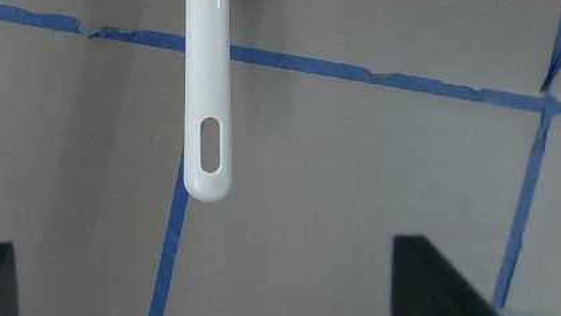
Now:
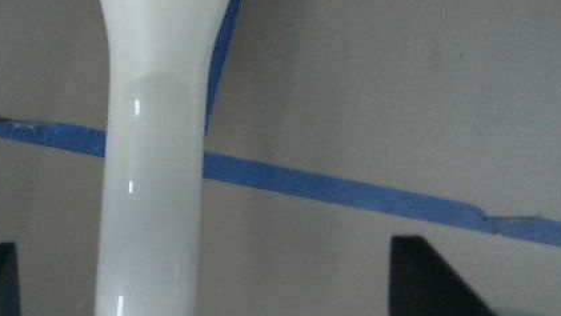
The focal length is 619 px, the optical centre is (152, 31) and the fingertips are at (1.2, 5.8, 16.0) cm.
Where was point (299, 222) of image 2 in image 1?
[272, 82]
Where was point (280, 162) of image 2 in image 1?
[260, 47]
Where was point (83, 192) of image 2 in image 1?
[155, 71]
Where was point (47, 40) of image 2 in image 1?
out of view
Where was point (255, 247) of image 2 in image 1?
[249, 100]
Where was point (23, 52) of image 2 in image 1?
out of view
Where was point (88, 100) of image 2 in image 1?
[158, 17]
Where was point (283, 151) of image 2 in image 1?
[260, 41]
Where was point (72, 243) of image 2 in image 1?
[149, 103]
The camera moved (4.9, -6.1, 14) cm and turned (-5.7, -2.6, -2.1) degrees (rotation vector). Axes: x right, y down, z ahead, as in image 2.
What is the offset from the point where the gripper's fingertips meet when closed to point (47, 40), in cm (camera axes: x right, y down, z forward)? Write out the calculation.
In image 1: out of view, so can't triangulate
Estimated depth ≈ 19.9 cm
Right of the camera = (x - centre x) × depth / focal length = (47 - 152) × 19.9 / 619 = -3.4 cm
Down from the camera = (y - centre y) × depth / focal length = (40 - 31) × 19.9 / 619 = 0.3 cm
From the fingertips = (right, down, depth) - fingertips = (-3.4, 0.3, 19.9) - (1.2, 5.8, 16.0) = (-4.6, -5.5, 3.9) cm
Would closing now pinch that exact spot? no
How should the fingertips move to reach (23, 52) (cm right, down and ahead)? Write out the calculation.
In image 1: out of view, so can't triangulate
Estimated depth ≈ 20.0 cm
Right of the camera = (x - centre x) × depth / focal length = (23 - 152) × 20.0 / 619 = -4.2 cm
Down from the camera = (y - centre y) × depth / focal length = (52 - 31) × 20.0 / 619 = 0.7 cm
From the fingertips = (right, down, depth) - fingertips = (-4.2, 0.7, 20.0) - (1.2, 5.8, 16.0) = (-5.4, -5.1, 4.0) cm
Would closing now pinch that exact spot? no
